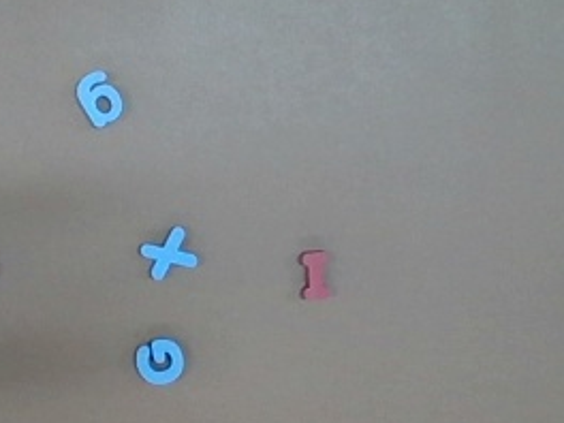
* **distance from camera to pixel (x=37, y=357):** 536 mm.
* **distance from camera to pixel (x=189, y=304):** 550 mm.
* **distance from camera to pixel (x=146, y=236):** 539 mm.
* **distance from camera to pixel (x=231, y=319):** 556 mm.
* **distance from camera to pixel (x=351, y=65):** 549 mm.
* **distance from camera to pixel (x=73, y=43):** 517 mm.
